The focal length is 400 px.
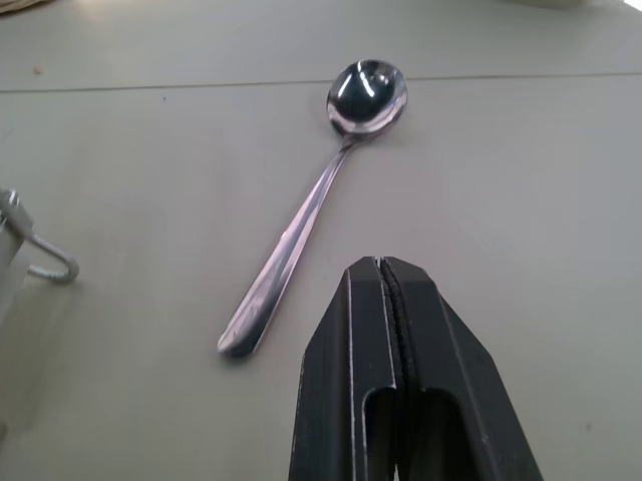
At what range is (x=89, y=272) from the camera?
0.145 metres

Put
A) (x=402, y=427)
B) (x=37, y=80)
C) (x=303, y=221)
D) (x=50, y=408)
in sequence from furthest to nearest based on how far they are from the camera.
1. (x=37, y=80)
2. (x=303, y=221)
3. (x=50, y=408)
4. (x=402, y=427)

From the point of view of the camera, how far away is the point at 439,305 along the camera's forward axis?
7.1 cm

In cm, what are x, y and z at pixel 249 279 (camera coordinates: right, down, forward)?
(-2.4, 1.4, 14.3)

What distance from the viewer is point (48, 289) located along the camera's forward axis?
14.0 centimetres

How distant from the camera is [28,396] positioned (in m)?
0.115

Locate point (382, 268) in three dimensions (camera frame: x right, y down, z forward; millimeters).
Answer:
(15, 6, 86)

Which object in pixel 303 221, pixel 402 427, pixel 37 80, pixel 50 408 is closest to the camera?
pixel 402 427

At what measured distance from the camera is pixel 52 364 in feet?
0.401

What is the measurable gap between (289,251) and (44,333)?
0.087 metres

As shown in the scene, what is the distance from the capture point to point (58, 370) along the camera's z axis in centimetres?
12.1

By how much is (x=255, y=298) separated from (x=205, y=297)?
0.018 metres

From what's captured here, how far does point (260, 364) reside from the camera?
12.1 centimetres

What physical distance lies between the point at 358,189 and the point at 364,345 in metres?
0.117

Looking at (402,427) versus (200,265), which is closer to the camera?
(402,427)

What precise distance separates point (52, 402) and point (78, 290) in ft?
0.132

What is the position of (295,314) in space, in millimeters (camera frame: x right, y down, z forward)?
(-7, 24, 134)

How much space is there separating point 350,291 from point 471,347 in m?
0.023

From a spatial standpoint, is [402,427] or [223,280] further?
[223,280]

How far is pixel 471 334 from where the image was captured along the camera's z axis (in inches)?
2.65

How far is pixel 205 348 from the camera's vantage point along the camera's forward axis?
0.410 ft

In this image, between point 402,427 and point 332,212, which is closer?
point 402,427

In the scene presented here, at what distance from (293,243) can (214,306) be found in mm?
38
